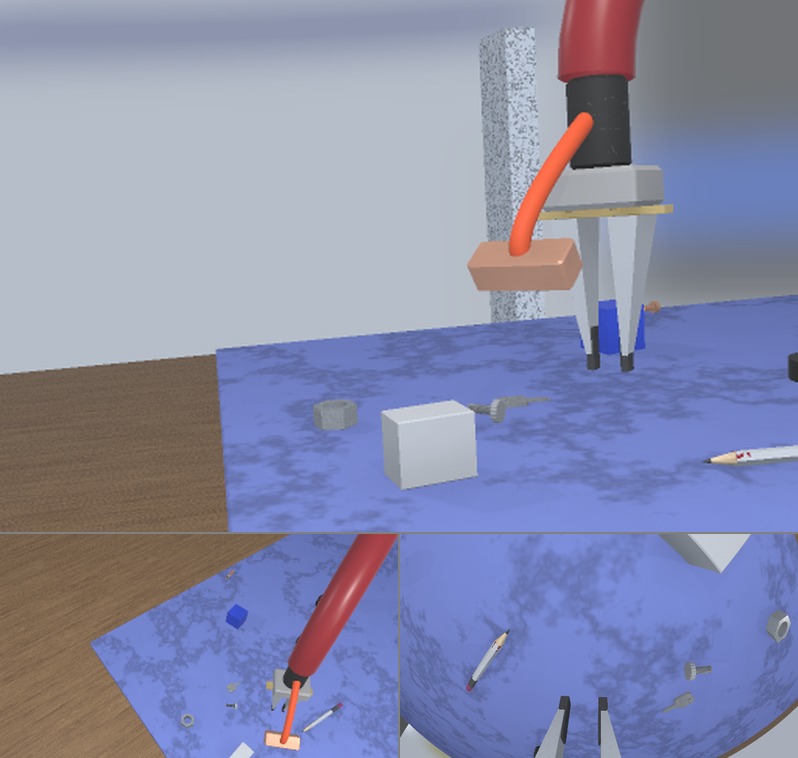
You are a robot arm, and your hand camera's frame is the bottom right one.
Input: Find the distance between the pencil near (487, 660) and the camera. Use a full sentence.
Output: The picture puts the pencil near (487, 660) at a depth of 161 mm.
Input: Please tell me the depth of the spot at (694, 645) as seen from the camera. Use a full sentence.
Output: Measured from the camera, the spot at (694, 645) is 151 mm away.
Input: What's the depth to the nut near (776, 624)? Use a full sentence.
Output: The distance from the camera to the nut near (776, 624) is 115 mm.
